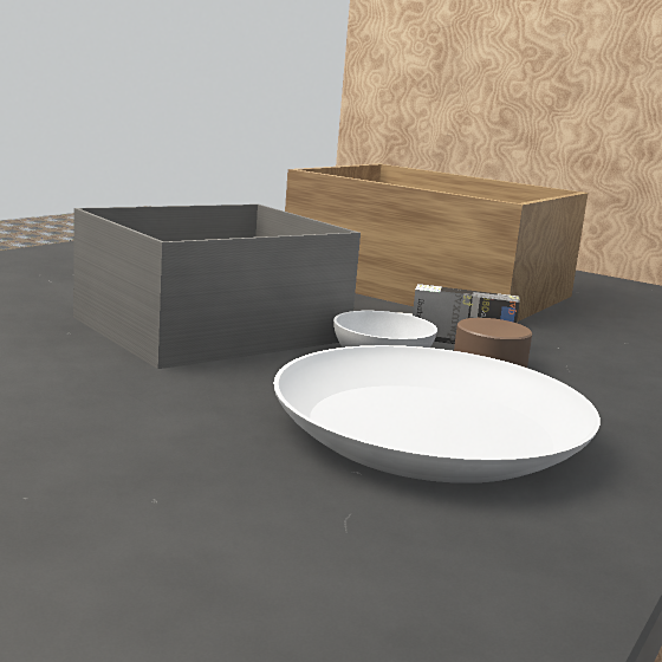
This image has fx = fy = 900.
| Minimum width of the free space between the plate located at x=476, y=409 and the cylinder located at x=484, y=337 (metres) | 0.03 |
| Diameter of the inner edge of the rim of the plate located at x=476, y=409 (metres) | 0.16 |
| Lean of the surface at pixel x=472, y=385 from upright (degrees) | 52 |
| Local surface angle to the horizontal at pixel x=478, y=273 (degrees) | 90 |
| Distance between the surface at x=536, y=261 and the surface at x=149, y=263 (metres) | 0.32 |
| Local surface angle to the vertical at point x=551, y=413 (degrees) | 50 |
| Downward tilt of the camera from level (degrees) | 16 |
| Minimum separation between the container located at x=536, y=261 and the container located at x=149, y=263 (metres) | 0.08 |
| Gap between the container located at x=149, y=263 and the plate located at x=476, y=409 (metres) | 0.06 |
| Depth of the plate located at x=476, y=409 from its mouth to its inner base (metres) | 0.02 |
